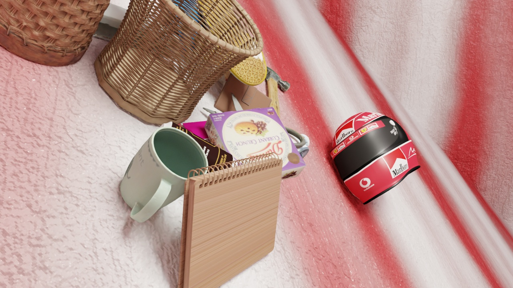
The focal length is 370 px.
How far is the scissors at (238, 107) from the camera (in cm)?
73.3
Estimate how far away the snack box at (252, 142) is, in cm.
68.0
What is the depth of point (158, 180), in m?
0.433
